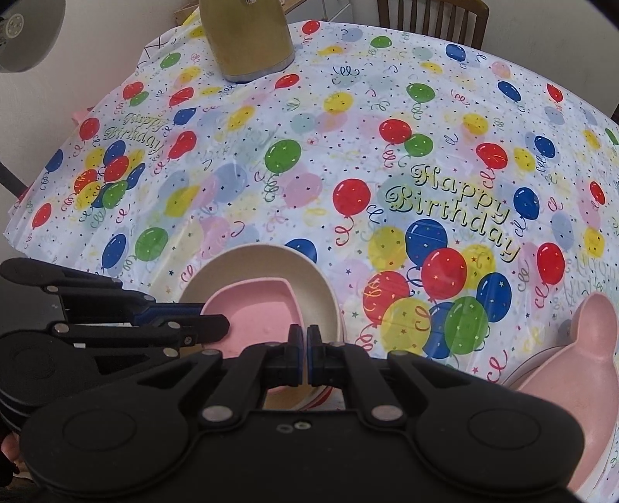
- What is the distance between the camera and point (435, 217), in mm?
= 272
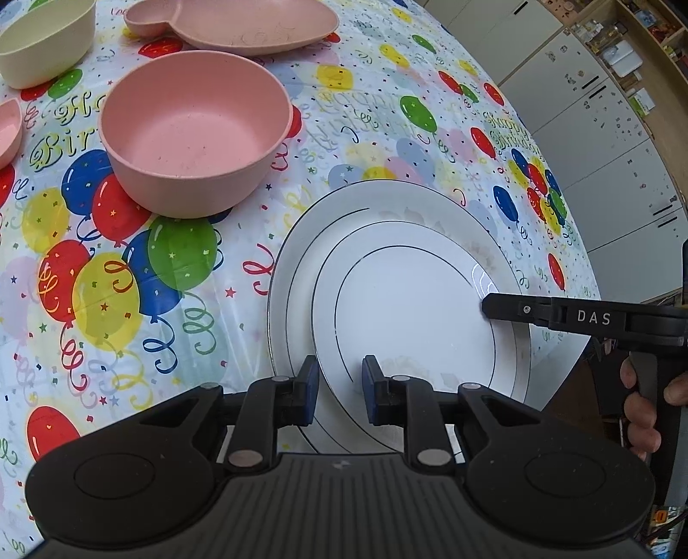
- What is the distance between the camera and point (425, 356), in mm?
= 191
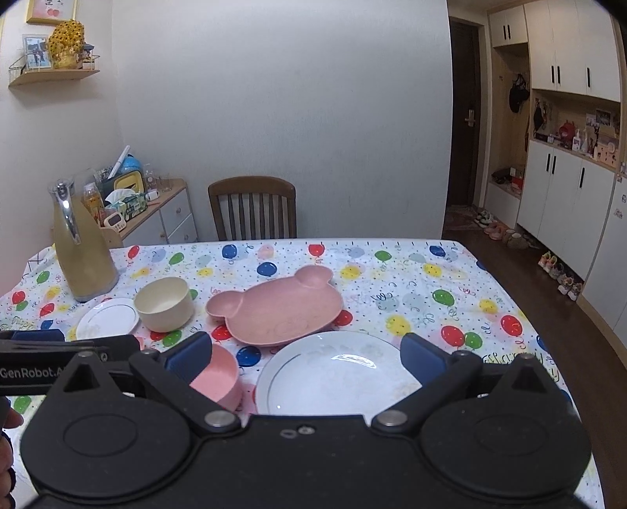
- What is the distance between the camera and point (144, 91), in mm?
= 1076
